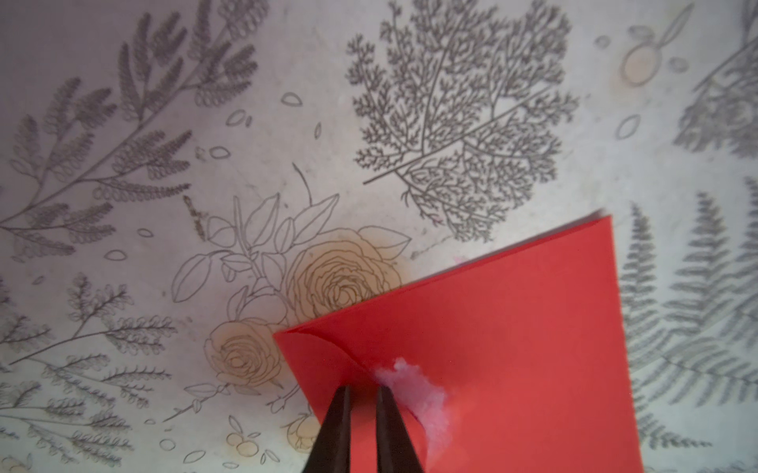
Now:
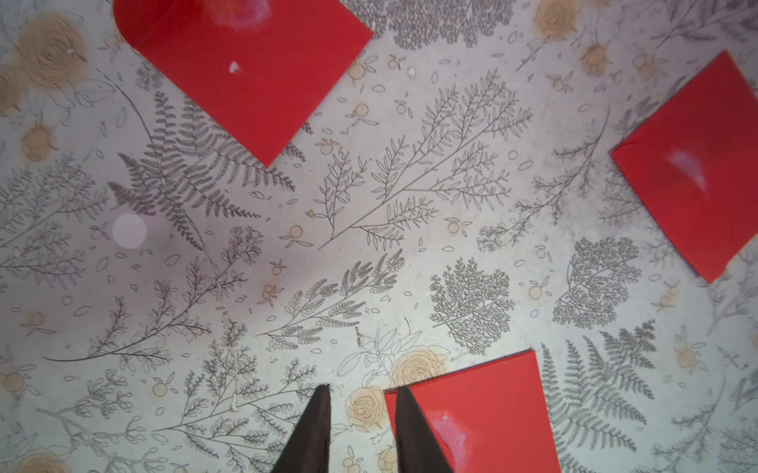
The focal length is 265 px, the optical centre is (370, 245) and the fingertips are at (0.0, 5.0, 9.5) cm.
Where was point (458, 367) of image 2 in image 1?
[428, 271]
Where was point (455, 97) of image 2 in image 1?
out of view
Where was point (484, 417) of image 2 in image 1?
[484, 361]
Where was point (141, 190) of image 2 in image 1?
out of view
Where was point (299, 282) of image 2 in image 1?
[16, 93]
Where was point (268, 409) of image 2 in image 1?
[66, 366]
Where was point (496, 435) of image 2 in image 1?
[507, 390]
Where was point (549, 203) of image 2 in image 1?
out of view
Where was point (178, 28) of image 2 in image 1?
out of view
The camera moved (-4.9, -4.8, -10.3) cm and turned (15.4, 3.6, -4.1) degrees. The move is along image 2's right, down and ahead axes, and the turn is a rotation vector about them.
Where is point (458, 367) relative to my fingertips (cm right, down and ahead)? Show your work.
Same point in image 1: (428, 271)
Lens distortion: small
With the camera's turn undone = (428, 271) rotated by (-15.4, -3.6, 4.1) degrees = (409, 350)
Parallax in x = 409 - 458 = -49 px
Pixels from centre = 409 - 370 = 39 px
Depth = (focal length · move right - pixels from centre · move ahead) / parallax = (265 · (-4.9) - 39 · (-10.3)) / (-49) = (-1298.5 - (-401.7)) / (-49) = -896.8 / (-49) = 18.3 cm
Right of the camera ≈ 6.1 cm
Down from the camera ≈ 7.9 cm
From the fingertips = (right, down, depth) - fingertips = (6.1, 7.9, 18.3) - (0.0, 5.0, 9.5) = (6.1, 2.9, 8.8) cm
Between the fingers? no
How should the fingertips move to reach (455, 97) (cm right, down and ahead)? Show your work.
Same point in image 1: out of view, so can't triangulate
Depth by eye ≈ 17.5 cm
Right of the camera ≈ 5.7 cm
Down from the camera ≈ -9.2 cm
From the fingertips = (right, down, depth) - fingertips = (5.7, -9.2, 17.5) - (0.0, 5.0, 9.5) = (5.7, -14.2, 8.0) cm
Between the fingers? no
